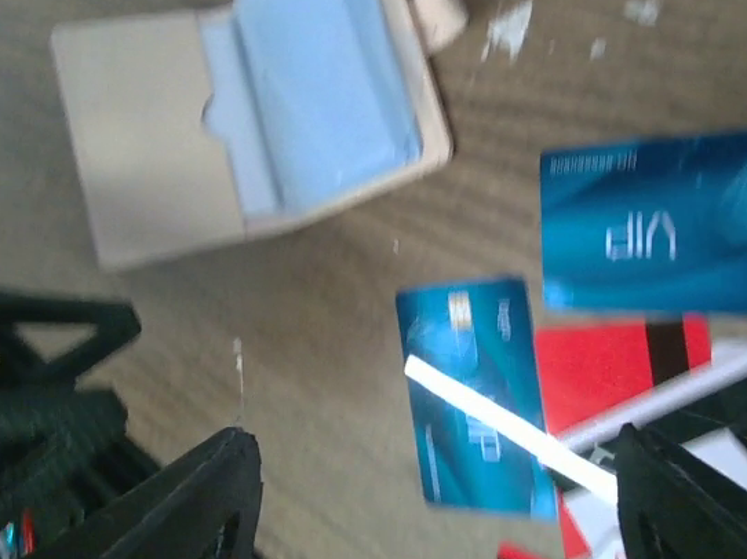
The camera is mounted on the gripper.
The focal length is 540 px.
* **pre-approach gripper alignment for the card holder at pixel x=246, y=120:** left 3.2 inches, up 1.2 inches
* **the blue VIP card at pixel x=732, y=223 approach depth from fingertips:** 2.9 inches
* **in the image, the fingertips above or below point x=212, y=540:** above
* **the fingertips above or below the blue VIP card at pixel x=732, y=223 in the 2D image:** below
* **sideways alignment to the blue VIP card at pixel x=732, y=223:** right 3.3 inches
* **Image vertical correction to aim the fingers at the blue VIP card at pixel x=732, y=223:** up
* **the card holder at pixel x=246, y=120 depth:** 9.1 inches
